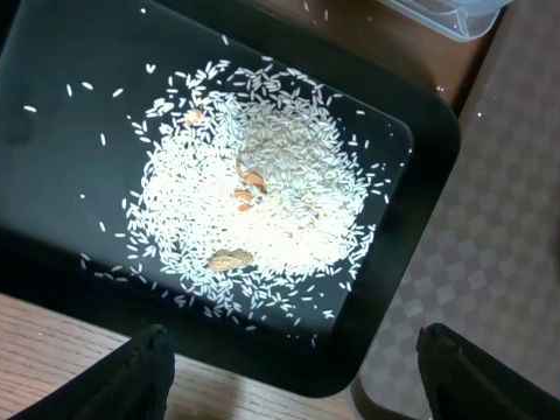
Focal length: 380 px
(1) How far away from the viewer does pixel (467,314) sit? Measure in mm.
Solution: I'd say 263 mm.
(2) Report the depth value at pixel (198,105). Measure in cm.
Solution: About 23.1 cm from the camera.
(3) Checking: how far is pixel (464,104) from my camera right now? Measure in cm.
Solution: Approximately 24.4 cm.
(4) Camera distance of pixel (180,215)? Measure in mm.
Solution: Its depth is about 237 mm.
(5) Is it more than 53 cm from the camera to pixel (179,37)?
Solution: no
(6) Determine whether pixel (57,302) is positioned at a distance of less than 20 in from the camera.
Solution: yes
